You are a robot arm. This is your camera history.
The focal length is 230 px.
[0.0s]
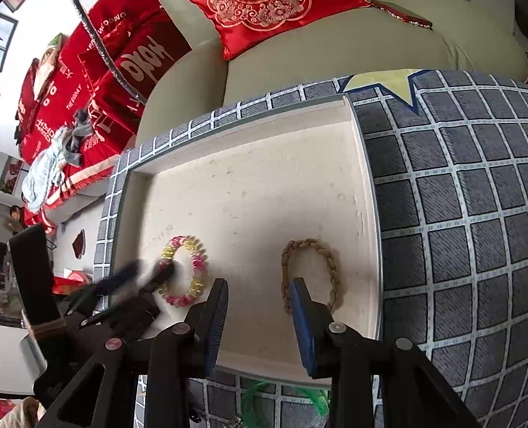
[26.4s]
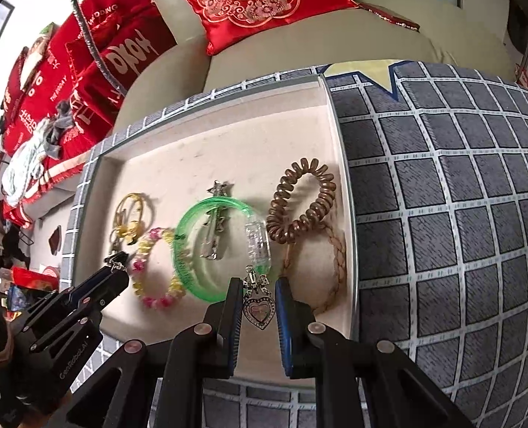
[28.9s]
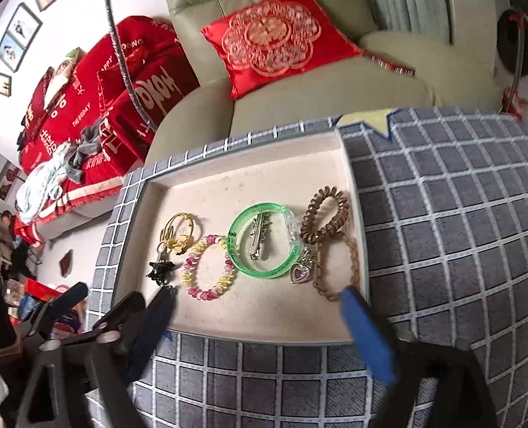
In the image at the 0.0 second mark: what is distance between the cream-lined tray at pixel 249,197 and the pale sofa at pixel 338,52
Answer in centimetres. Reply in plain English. My estimate is 34.4 centimetres.
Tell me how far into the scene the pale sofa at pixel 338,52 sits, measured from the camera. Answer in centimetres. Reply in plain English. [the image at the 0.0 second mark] Around 32.9 centimetres.
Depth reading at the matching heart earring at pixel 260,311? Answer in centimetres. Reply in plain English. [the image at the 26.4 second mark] Somewhere near 11.9 centimetres.
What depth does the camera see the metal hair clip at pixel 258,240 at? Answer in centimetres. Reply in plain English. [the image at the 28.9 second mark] Looks like 22.5 centimetres.
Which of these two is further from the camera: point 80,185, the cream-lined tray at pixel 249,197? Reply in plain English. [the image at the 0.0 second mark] Point 80,185, I'd say.
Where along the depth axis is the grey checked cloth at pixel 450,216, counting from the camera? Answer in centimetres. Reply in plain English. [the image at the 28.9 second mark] Maybe 17.0 centimetres.
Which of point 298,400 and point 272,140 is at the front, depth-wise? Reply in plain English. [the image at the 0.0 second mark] Point 298,400.
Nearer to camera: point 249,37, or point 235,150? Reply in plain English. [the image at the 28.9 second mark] point 235,150
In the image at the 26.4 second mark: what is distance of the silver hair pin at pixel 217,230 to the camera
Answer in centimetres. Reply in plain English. Close to 17.2 centimetres.
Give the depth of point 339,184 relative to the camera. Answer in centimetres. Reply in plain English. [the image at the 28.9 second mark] Roughly 23.2 centimetres from the viewpoint.
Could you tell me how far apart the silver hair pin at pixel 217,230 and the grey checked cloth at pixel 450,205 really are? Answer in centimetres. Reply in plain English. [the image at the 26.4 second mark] Looks like 17.5 centimetres.
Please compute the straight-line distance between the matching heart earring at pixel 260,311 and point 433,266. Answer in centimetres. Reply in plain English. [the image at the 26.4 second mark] 11.4 centimetres
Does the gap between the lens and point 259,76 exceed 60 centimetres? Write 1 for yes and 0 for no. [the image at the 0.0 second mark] 0
